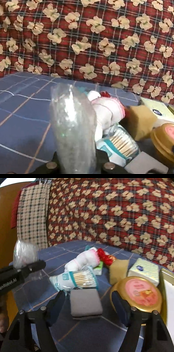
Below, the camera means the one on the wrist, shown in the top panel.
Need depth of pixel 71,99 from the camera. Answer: 0.070 meters.
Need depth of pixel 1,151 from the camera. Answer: 0.149 meters.
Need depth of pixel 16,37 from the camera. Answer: 0.539 meters.
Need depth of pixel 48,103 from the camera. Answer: 0.329 meters.
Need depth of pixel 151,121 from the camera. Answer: 0.239 meters.
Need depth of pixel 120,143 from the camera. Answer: 0.182 meters.
